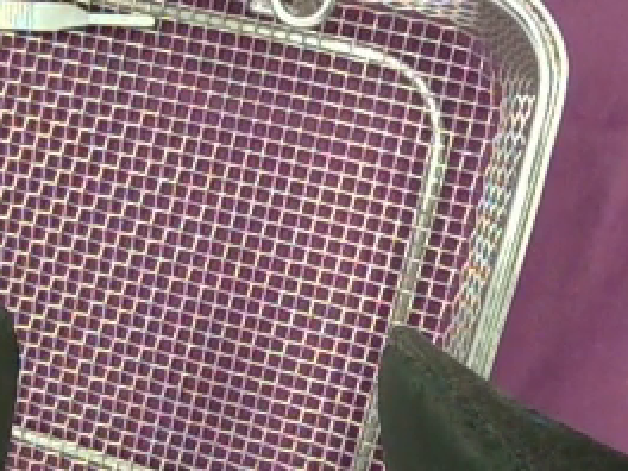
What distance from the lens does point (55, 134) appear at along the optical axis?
30.2 centimetres

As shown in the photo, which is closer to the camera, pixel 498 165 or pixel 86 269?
pixel 498 165

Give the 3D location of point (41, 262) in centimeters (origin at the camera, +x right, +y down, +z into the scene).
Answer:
(-9.2, 0.9, 30.6)

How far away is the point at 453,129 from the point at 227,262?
0.081 metres

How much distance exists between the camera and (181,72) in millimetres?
294

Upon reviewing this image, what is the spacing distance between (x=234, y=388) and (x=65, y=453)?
65mm

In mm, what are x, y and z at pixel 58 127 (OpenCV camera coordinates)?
(-85, -36, 303)

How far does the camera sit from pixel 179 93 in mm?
296

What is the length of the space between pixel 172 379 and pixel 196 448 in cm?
2.4

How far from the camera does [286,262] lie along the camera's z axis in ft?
0.973

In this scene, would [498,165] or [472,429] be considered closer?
[472,429]

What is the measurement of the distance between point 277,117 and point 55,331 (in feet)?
0.339

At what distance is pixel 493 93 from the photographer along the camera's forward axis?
282mm

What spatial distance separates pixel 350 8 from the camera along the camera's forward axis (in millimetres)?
286

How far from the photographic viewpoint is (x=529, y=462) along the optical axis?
92 mm

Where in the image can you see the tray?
(507, 58)

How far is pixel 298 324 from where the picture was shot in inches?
11.83

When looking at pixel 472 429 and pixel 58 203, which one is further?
pixel 58 203
